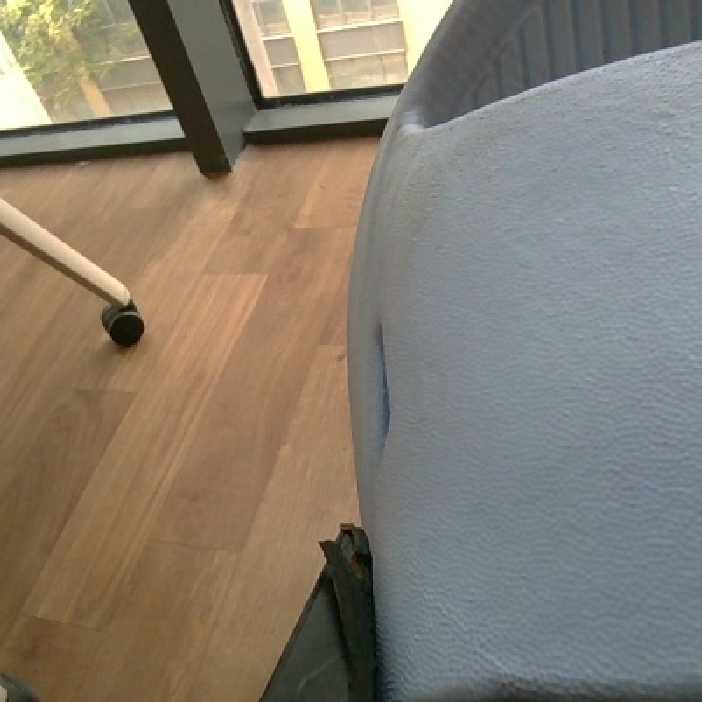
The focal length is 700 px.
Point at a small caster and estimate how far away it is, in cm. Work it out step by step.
Pixel: (125, 324)
Edge pixels: (115, 307), (134, 344)
Apparent span = √((134 − 115)² + (344 − 307)²) = 42 px
Real span ≈ 5.6 cm
Distance from the camera = focal length × real span / apparent span = 700 × 5.6 / 42 = 93.3 cm
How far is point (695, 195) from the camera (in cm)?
6.5
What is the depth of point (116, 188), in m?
1.30
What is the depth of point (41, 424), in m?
0.90
